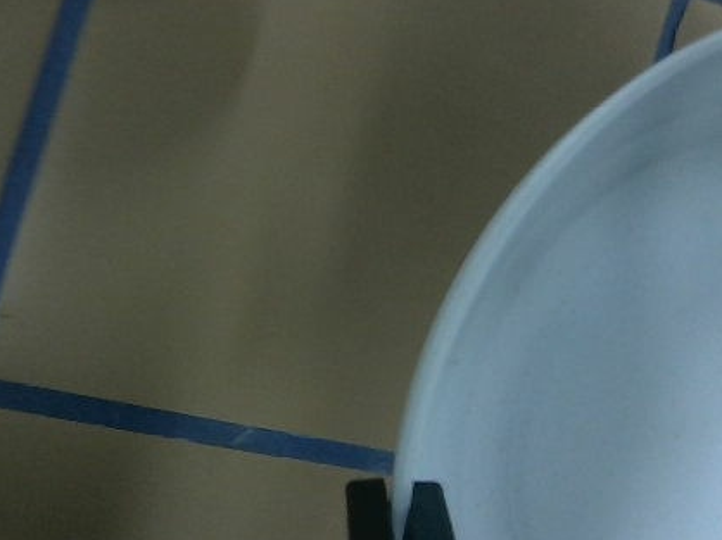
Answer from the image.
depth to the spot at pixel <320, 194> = 317 mm
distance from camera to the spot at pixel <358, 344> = 328 mm
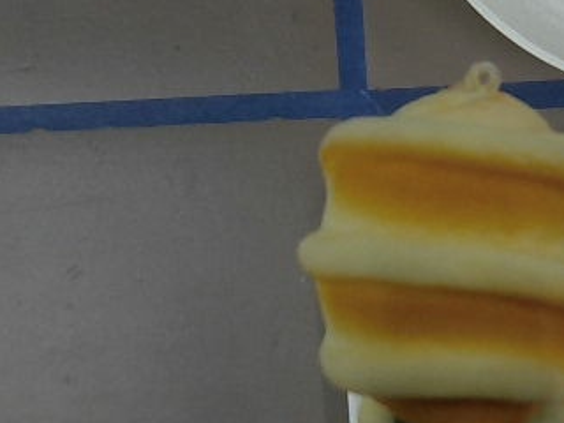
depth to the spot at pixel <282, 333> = 320 mm
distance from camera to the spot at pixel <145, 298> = 324 mm
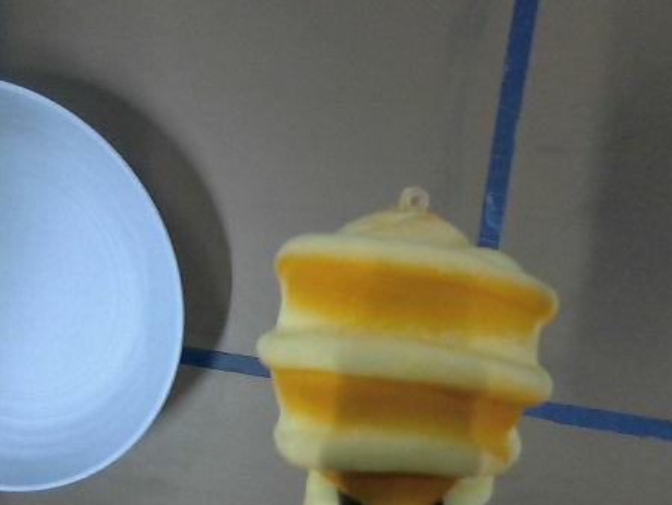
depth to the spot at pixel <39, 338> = 358 mm
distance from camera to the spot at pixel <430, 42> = 303 mm
